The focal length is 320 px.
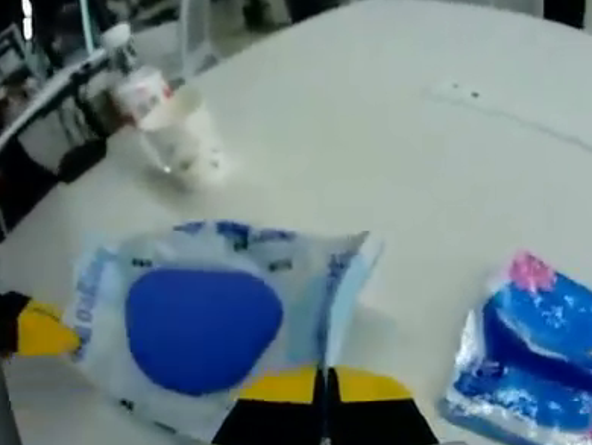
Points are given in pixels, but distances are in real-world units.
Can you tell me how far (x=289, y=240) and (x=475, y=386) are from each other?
0.421 feet

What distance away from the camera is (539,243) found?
17.5 centimetres

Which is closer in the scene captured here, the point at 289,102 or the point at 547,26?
the point at 289,102

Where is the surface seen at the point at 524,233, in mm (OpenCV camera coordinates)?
(159, 8, 184)

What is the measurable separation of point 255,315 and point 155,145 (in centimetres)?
19.0

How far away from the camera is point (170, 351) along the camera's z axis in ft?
0.522

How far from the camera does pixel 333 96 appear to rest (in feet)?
1.223

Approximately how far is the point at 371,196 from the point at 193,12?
1.300 metres

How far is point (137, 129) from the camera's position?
0.992 feet

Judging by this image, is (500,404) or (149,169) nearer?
(500,404)

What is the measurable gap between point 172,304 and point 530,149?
31.6 cm

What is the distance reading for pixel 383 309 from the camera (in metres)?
0.181

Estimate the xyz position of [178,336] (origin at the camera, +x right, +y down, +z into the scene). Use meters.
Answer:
(-0.066, 0.063, 0.163)

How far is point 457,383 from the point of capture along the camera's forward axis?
129mm

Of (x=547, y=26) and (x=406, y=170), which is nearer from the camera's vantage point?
(x=406, y=170)

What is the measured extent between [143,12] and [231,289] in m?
5.198

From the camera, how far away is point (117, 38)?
0.789 feet

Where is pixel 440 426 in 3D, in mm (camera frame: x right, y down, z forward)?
(71, 103, 127)

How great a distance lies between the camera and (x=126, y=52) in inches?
10.06

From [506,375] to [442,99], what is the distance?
0.296 m

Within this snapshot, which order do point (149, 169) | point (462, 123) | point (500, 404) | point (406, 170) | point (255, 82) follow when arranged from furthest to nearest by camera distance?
point (255, 82) > point (149, 169) > point (462, 123) > point (406, 170) > point (500, 404)

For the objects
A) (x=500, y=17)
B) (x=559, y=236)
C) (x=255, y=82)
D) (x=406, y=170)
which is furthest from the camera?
(x=500, y=17)

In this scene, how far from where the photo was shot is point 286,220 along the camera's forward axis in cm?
25.1
